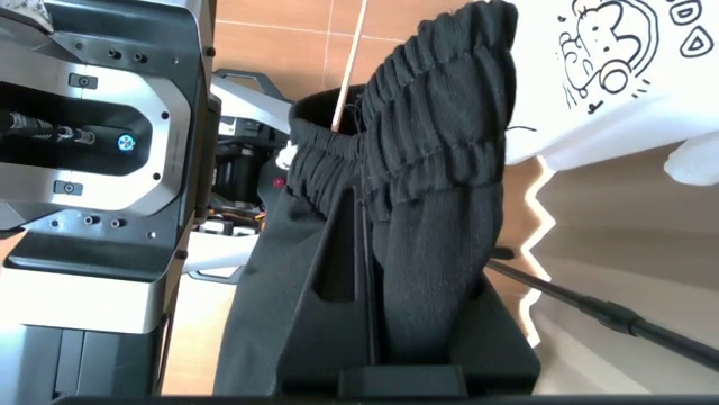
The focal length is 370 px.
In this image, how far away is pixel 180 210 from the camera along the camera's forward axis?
382 millimetres

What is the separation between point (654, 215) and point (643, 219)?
3.2 centimetres

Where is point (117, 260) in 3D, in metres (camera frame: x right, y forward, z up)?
(-0.244, 0.370, -0.057)

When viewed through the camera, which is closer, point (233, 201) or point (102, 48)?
point (102, 48)

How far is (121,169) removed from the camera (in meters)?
0.371

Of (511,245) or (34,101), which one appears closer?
(34,101)

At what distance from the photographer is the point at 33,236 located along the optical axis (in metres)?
0.362

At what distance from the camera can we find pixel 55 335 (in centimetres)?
35.6

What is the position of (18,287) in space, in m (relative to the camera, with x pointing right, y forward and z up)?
(-0.325, 0.346, -0.080)

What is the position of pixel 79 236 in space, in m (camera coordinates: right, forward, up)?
(-0.287, 0.373, -0.033)

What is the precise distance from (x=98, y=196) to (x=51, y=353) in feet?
0.530

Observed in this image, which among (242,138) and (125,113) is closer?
(125,113)

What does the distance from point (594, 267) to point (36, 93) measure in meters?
1.113

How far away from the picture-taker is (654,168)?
771 mm

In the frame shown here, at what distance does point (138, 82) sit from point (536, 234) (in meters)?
1.174

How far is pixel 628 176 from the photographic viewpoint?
2.768ft

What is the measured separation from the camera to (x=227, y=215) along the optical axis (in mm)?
1040

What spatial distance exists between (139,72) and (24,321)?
269 mm

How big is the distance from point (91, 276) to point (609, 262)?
1.020 meters

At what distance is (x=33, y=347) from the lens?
353mm

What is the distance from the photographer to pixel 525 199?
3.853 feet
